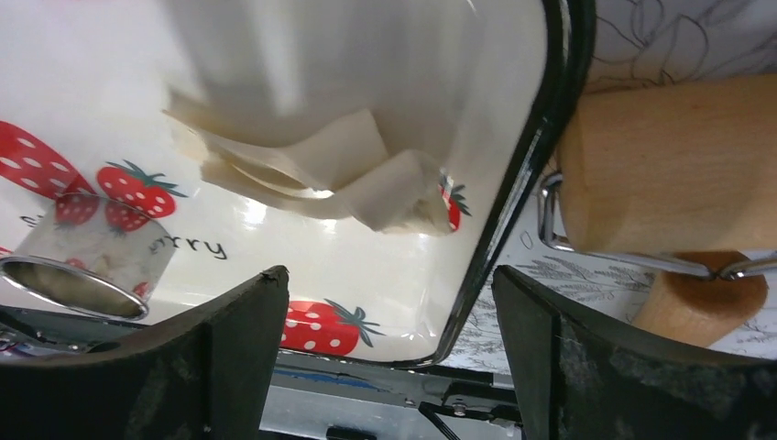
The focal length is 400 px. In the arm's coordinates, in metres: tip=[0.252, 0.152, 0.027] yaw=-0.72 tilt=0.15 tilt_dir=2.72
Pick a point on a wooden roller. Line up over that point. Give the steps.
Wooden roller: at (667, 148)
Where the gripper would land: (397, 230)
Error right in the picture ≈ 0.061 m
Error up in the picture ≈ 0.073 m
Picture right, in the arm's axes = (cos(yaw), sin(yaw)) = (cos(-0.72), sin(-0.72)) = (0.752, -0.659)
Picture up, in the arm's axes = (-sin(yaw), cos(yaw)) = (0.659, 0.752)
Move = error right × picture right + error up × picture up = 0.061 × (0.752, -0.659) + 0.073 × (0.659, 0.752) = (0.094, 0.015) m
New position = tip + move = (0.252, 0.152) + (0.094, 0.015) = (0.346, 0.167) m
Distance to move = √(0.094² + 0.015²) = 0.095 m
Lined up already (within 0.02 m)? 0.095 ≥ 0.02, so no
